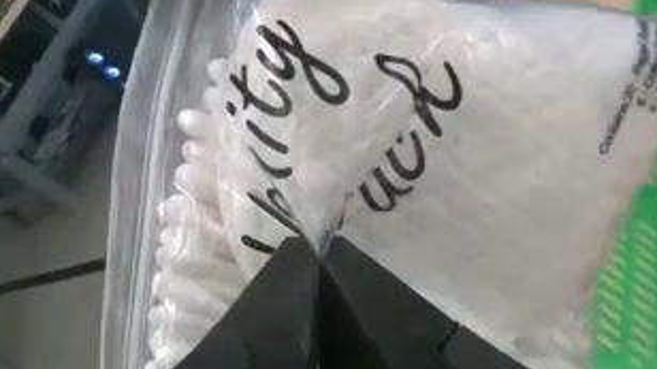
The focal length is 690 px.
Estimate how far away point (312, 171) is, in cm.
10.7
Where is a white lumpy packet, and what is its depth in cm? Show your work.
Location: (423, 116)
Opposite edges: (148, 142), (591, 275)
Apparent size = sqrt((591 - 148)**2 + (275 - 142)**2) = 463 px
Real size ~ 7.7 cm
Distance from the camera = focal length * real size / apparent size = 690 * 7.7 / 463 = 11.5 cm
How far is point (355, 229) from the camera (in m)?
0.108
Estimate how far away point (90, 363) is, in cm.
254.6
